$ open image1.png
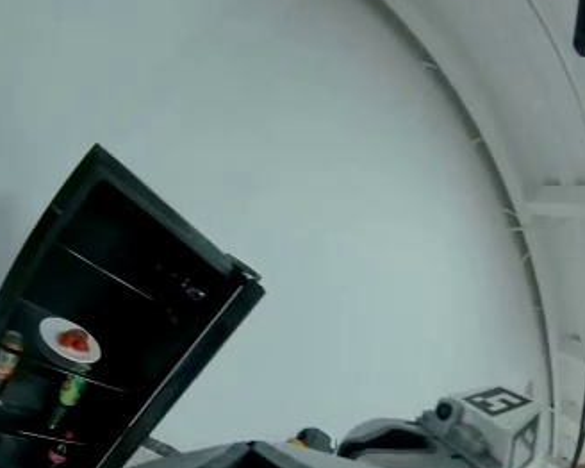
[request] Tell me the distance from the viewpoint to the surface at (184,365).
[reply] Roughly 0.475 m.
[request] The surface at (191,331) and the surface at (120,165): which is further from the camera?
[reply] The surface at (191,331).
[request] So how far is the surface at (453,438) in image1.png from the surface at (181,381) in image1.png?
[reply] Roughly 0.503 m.
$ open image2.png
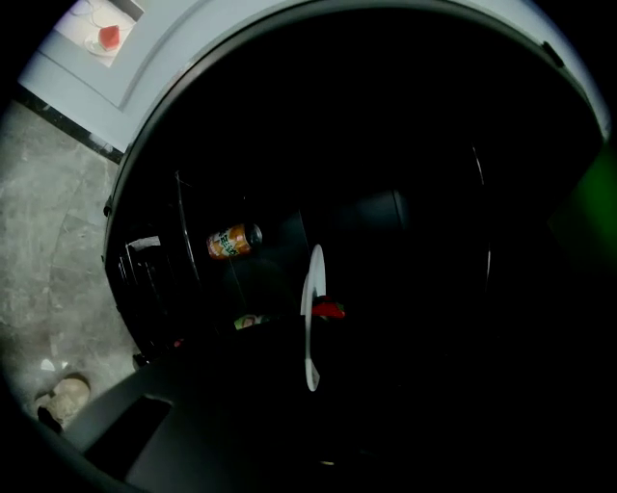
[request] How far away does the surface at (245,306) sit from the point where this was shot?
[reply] Roughly 0.348 m.
